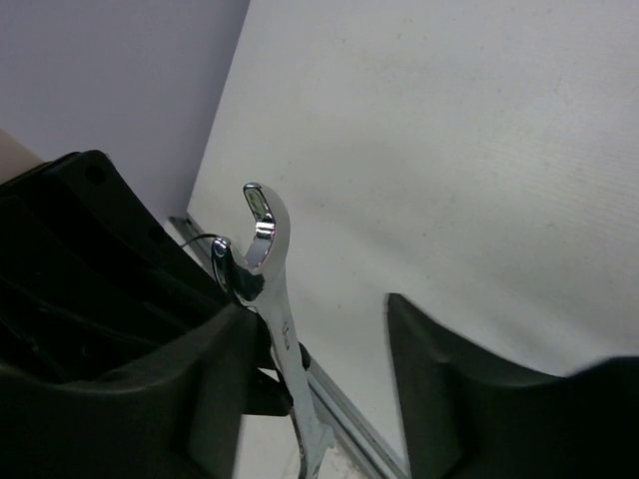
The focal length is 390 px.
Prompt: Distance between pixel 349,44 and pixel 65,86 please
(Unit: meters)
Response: 0.44 m

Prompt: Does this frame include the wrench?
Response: yes

